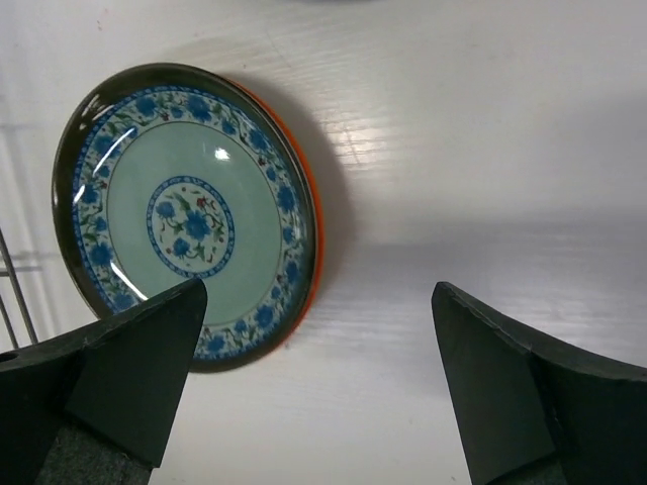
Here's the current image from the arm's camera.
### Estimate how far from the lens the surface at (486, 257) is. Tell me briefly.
17.7 centimetres, roughly.

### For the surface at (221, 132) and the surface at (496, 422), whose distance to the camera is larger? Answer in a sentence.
It's the surface at (221, 132).

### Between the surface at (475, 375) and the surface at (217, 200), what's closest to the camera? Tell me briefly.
The surface at (475, 375).

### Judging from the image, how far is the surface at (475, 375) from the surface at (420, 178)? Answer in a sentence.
They're about 9.8 centimetres apart.

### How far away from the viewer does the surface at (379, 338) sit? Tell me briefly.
Estimated at 20.0 centimetres.

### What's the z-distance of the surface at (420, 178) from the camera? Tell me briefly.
Maybe 17.9 centimetres.

